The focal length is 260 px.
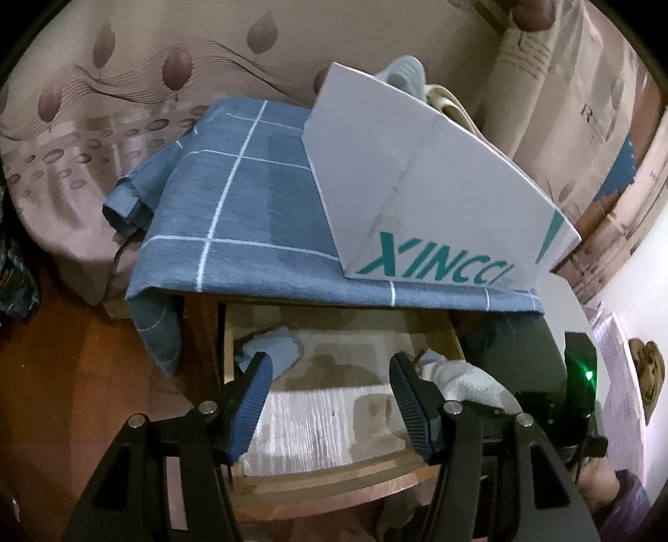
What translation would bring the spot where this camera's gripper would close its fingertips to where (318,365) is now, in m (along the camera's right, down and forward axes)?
(-0.017, 0.082, 0.241)

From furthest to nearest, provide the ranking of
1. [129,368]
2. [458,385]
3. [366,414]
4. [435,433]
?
1. [129,368]
2. [366,414]
3. [458,385]
4. [435,433]

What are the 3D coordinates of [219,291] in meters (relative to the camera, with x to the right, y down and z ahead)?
(-0.069, 0.002, 0.150)

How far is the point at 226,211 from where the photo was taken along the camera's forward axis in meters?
0.179

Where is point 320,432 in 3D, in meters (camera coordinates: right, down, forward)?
(-0.013, 0.200, 0.312)

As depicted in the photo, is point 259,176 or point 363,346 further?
point 363,346

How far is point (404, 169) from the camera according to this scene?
0.121m

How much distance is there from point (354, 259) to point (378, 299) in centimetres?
3.9

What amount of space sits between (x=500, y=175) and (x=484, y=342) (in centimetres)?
36.5

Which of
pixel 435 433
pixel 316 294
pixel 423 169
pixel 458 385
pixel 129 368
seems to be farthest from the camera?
pixel 129 368

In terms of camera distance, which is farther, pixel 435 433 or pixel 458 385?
pixel 458 385

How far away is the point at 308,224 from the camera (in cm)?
20.6

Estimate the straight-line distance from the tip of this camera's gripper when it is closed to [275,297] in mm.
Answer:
58

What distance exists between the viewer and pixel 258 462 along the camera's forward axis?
261mm

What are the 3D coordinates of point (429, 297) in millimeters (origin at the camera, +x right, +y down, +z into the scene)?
(87, 8, 211)

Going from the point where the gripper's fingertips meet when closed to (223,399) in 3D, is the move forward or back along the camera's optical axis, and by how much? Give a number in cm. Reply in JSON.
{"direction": "back", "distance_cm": 4.7}

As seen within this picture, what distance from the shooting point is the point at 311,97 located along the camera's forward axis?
40.7 centimetres

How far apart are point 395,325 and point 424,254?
30.0cm

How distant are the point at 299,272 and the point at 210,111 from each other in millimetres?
365

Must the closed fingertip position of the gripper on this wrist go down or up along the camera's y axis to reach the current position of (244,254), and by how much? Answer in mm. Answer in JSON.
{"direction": "up", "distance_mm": 57}

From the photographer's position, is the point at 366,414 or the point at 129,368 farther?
the point at 129,368

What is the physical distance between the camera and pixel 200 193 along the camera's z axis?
0.585ft

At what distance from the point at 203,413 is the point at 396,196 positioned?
140 mm

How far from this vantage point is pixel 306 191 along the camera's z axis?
9.33 inches

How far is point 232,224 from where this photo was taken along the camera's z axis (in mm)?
172

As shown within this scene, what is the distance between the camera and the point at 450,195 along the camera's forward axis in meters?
0.136

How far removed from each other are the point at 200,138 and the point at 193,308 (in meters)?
0.196
